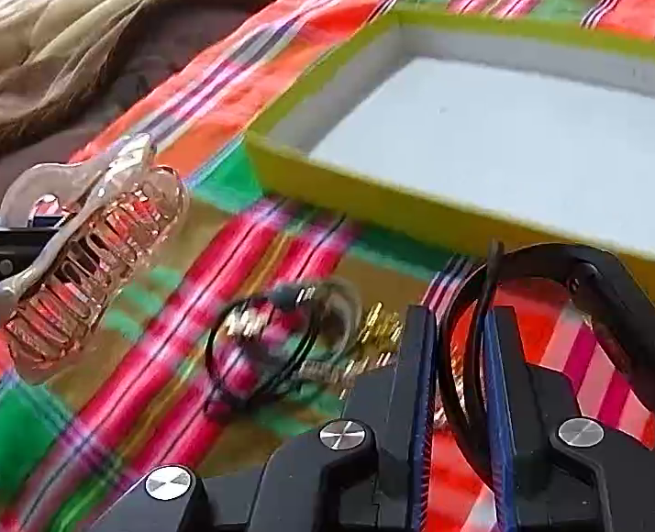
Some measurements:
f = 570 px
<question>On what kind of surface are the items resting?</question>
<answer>The items are resting on a multicoloured plaid cloth.</answer>
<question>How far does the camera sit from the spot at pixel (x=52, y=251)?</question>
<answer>16 cm.</answer>
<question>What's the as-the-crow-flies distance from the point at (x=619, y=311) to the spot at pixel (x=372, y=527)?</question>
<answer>8 cm.</answer>
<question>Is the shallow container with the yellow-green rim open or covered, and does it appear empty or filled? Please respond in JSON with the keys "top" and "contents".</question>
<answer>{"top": "open", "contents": "empty in the visible part"}</answer>
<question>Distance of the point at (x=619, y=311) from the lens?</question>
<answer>11 cm.</answer>
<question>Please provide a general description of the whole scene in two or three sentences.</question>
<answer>A black gripper reaches in from the bottom of the view, with a curved black item at its jaws. Nearby are a translucent claw-style hair clip, a small cluster of dark loops and gold-coloured pieces, and a shallow tray or box with a yellow-green rim. Everything is arranged around a brightly coloured striped fabric, with a brownish fabric in the upper left corner.</answer>
